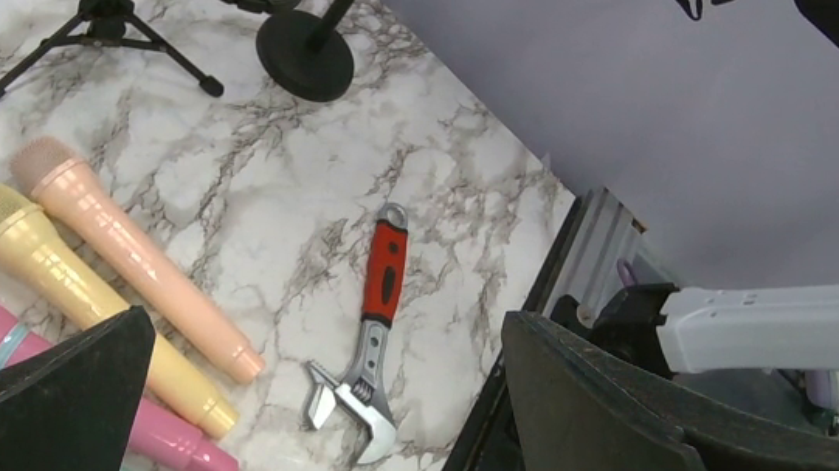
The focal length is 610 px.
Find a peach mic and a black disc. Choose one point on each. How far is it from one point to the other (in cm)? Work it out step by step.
Peach mic: pixel (50, 171), depth ≈ 41.7 cm
Black disc: pixel (312, 75), depth ≈ 62.5 cm
Offset in the image plane ≈ 20.9 cm
Depth offset = 62.5 - 41.7 = 20.8 cm
Straight-line distance = √(offset in the image plane² + depth offset²) = √(20.9² + 20.8²) = 29.5 cm
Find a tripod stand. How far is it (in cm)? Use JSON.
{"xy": [106, 8], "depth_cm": 47.3}
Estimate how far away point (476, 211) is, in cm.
68.7
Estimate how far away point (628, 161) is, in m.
0.778
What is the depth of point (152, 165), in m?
0.511
